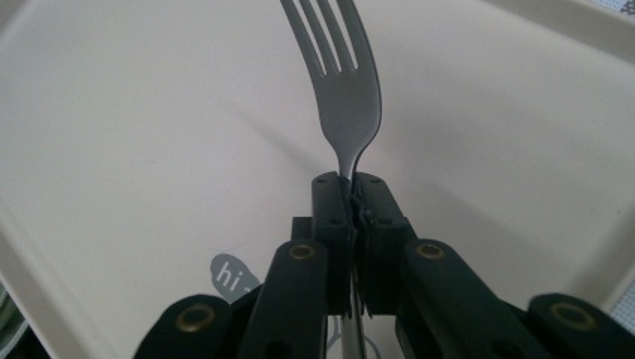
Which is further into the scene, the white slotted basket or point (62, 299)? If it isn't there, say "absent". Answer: absent
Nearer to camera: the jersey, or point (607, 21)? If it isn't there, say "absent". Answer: absent
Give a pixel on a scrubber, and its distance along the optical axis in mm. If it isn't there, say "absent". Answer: absent
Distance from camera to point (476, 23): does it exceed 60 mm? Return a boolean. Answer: true
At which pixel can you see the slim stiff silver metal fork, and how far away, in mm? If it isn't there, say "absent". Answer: (340, 83), 90 mm
